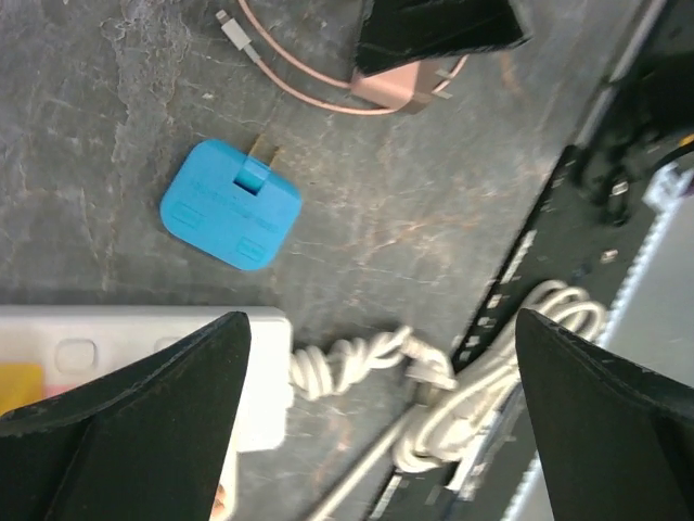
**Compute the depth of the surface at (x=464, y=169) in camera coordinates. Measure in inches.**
approx. 13 inches

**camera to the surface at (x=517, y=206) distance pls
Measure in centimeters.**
approx. 34 centimeters

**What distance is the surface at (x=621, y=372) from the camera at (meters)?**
approx. 0.09 meters

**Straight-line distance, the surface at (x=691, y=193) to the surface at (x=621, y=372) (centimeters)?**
approx. 41 centimeters

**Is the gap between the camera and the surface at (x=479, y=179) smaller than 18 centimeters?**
nope

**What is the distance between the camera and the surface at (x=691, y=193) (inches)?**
approx. 16 inches

